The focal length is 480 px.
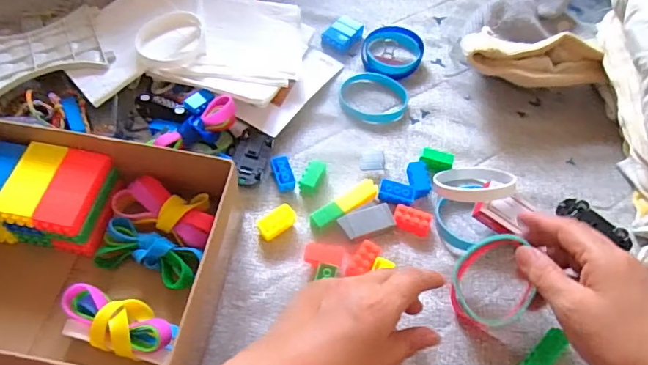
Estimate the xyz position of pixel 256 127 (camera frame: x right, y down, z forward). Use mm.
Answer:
(-66, -53, 470)

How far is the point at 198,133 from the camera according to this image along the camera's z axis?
449 mm

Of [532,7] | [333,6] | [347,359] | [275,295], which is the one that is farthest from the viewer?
[333,6]

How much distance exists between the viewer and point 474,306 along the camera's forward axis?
16.04 inches

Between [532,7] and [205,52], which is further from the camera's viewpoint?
[532,7]

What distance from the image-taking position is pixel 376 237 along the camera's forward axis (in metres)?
0.426

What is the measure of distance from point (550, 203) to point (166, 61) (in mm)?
394

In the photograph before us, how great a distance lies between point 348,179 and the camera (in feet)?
1.516

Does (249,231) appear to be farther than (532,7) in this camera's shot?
No

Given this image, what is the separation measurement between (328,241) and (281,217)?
4.6 centimetres

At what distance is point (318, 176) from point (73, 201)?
20.3 cm

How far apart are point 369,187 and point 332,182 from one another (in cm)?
3.7

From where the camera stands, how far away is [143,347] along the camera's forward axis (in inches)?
13.30

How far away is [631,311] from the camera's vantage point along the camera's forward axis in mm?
291

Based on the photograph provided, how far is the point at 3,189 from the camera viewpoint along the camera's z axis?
37.2 centimetres

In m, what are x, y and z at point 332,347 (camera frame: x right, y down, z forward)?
(0.005, 0.097, 0.286)

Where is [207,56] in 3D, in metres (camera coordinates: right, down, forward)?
(-0.118, -0.127, 0.488)

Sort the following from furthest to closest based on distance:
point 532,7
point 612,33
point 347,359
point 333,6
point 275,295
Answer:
point 333,6 → point 532,7 → point 612,33 → point 275,295 → point 347,359

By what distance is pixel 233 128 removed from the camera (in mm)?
472

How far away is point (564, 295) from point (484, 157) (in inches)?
7.86

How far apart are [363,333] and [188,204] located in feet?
0.607

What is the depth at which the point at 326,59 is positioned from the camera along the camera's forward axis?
54.4 centimetres
